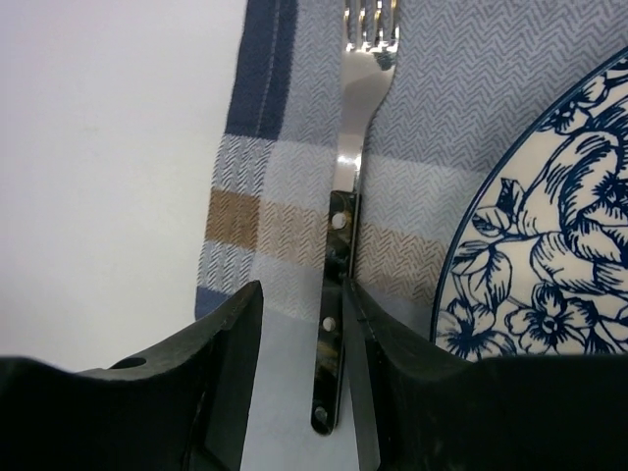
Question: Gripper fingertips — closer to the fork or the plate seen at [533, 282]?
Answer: The fingertips lie closer to one of the fork and the plate: the plate.

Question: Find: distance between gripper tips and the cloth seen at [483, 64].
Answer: Distance from the fingertips to the cloth: 102 mm.

